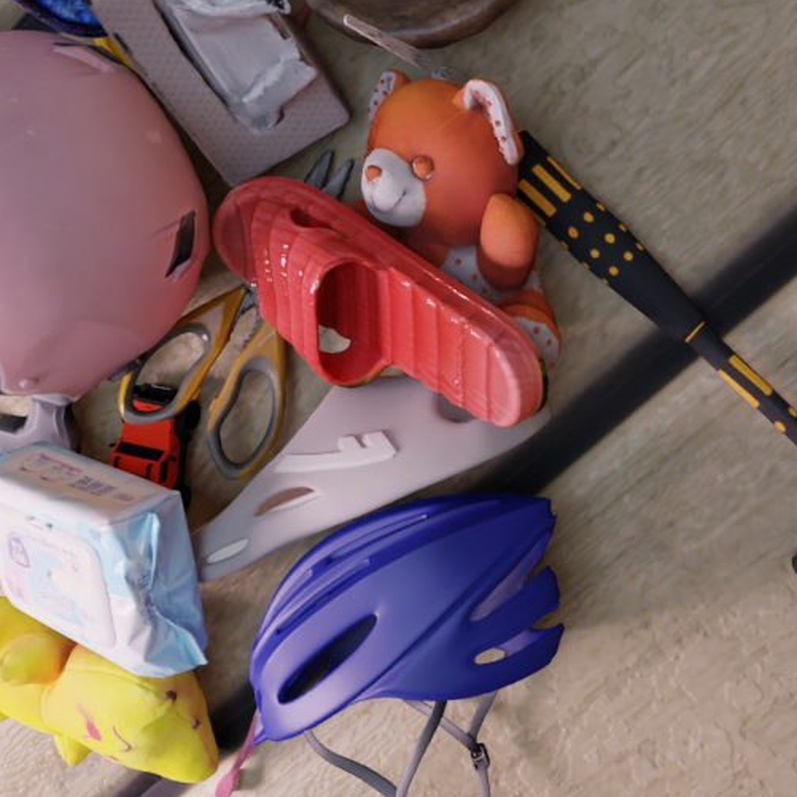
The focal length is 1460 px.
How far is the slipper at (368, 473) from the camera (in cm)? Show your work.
Edge pixels: (197, 562), (545, 410)
Physical span across the view ~ 23.4 cm
Span in pixels = sqrt((545 - 197)**2 + (562 - 410)**2) = 380 px
Distance = focal length * physical span / span in pixels = 1460 * 23.4 / 380 = 89.9 cm
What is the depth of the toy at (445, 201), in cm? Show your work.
Edge pixels: (488, 81), (545, 364)
Physical span across the view ~ 16.7 cm
Span in pixels = sqrt((545 - 488)**2 + (364 - 81)**2) = 289 px
Distance = focal length * physical span / span in pixels = 1460 * 16.7 / 289 = 84.4 cm
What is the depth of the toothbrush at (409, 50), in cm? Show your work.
Edge pixels: (342, 16), (460, 83)
Physical span across the view ~ 7.6 cm
Span in pixels = sqrt((460 - 342)**2 + (83 - 16)**2) = 136 px
Distance = focal length * physical span / span in pixels = 1460 * 7.6 / 136 = 81.6 cm
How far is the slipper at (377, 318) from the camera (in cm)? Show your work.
Edge pixels: (215, 210), (523, 421)
Physical span across the view ~ 21.4 cm
Span in pixels = sqrt((523 - 215)**2 + (421 - 210)**2) = 373 px
Distance = focal length * physical span / span in pixels = 1460 * 21.4 / 373 = 83.8 cm
